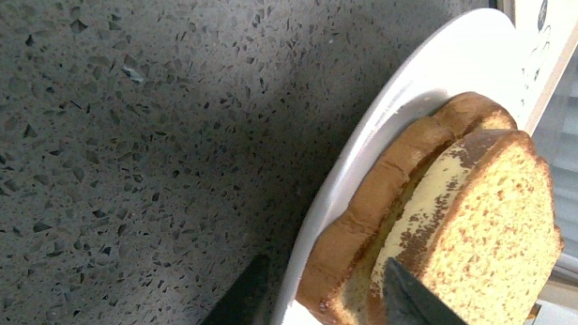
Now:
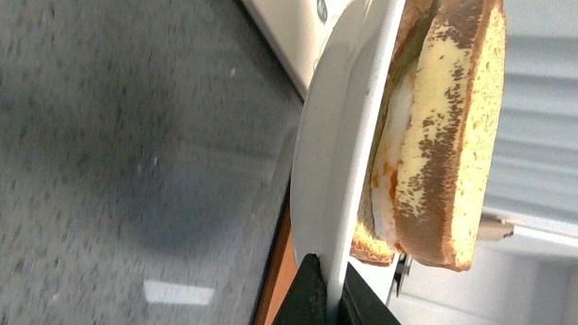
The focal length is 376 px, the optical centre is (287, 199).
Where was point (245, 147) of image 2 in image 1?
hidden
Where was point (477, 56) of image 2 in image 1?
moved
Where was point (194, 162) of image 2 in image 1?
hidden
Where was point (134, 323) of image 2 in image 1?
hidden
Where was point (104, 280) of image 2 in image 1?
hidden
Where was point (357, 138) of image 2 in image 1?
moved
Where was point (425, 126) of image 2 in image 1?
moved
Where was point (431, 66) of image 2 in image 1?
moved
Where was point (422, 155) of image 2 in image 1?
moved
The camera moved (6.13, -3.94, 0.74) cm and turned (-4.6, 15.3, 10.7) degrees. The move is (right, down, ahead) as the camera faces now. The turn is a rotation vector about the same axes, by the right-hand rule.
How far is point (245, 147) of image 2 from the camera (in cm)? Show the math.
Match in image 1: hidden, so can't triangulate
Estimated depth ≈ 25.7 cm
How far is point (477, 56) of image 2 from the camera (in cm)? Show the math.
Match in image 1: it moved, so can't triangulate
Estimated depth ≈ 10.6 cm
